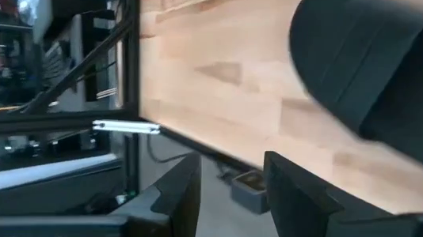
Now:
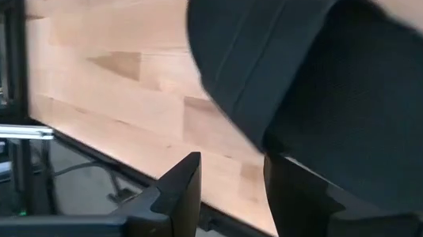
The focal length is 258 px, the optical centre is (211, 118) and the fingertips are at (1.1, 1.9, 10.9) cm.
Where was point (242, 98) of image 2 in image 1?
[342, 100]
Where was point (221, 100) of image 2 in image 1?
[324, 99]
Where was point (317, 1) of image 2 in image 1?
[407, 29]
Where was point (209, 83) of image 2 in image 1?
[313, 90]
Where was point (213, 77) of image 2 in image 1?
[316, 86]
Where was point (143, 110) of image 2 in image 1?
[243, 109]
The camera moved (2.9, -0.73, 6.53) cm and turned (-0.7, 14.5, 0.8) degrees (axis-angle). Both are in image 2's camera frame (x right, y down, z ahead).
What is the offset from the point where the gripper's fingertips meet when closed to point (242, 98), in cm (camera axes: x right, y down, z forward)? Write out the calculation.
Same point in image 1: (342, 100)
Lens distortion: small
Corrected for the turn = (342, 100) rotated by (0.7, -14.5, -0.8) degrees = (268, 97)
Disparity in x = 268 - 242 = 26 px
Pixels from centre = 268 - 211 = 57 px
Depth = (focal length * move right - pixels from centre * move ahead) / disparity = (258 * 2.9 - 57 * 6.53) / 26 = (748.2 - 372.21) / 26 = 375.99 / 26 = 14.5 cm
Right of the camera = (x - centre x) * depth / focal length = (242 - 211) * 14.5 / 258 = 1.7 cm
Down from the camera = (y - centre y) * depth / focal length = (98 - 118) * 14.5 / 258 = -1.1 cm
Offset = (right, down, depth) - fingertips = (1.7, -1.1, 14.5) - (1.1, 1.9, 10.9) = (0.6, -3.0, 3.6) cm
Between the fingers? no
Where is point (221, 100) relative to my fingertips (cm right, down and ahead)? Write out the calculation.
Same point in image 1: (324, 99)
Lens distortion: small
Corrected for the turn = (324, 99) rotated by (0.7, -14.5, -0.8) degrees = (252, 96)
Disparity in x = 252 - 221 = 31 px
Pixels from centre = 252 - 211 = 41 px
Depth = (focal length * move right - pixels from centre * move ahead) / disparity = (258 * 2.9 - 41 * 6.53) / 31 = (748.2 - 267.73) / 31 = 480.47 / 31 = 15.5 cm
Right of the camera = (x - centre x) * depth / focal length = (221 - 211) * 15.5 / 258 = 0.6 cm
Down from the camera = (y - centre y) * depth / focal length = (100 - 118) * 15.5 / 258 = -1.1 cm
Offset = (right, down, depth) - fingertips = (0.6, -1.1, 15.5) - (1.1, 1.9, 10.9) = (-0.5, -3.0, 4.6) cm
Between the fingers? no
